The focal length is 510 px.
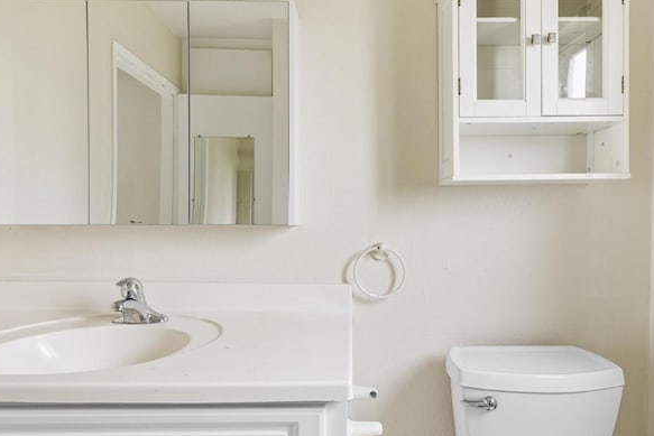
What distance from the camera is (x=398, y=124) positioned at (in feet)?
4.54

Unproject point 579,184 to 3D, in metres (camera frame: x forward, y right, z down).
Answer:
(1.38, 0.67, -0.09)

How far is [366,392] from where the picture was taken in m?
1.15

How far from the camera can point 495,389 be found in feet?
3.78

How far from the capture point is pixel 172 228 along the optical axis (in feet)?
4.56

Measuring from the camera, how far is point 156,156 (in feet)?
4.33

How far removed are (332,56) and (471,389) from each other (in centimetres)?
91

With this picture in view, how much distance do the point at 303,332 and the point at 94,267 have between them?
63cm

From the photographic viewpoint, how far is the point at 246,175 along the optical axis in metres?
1.31

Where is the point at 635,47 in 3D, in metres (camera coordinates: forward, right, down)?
(1.36, 0.81, -0.45)

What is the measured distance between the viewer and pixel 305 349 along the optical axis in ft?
3.34

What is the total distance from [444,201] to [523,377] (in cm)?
48

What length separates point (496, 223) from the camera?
1.38 metres

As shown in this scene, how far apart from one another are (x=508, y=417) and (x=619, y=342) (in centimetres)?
46

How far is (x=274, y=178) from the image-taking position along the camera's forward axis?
4.29 feet

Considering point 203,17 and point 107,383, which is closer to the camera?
point 107,383

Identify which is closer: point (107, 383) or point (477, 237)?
point (107, 383)

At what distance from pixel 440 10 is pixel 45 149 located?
1.08 m

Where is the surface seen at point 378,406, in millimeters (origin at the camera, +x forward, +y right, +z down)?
(1401, 140, 513)

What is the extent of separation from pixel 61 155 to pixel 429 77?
0.98 meters

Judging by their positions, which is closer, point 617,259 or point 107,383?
point 107,383
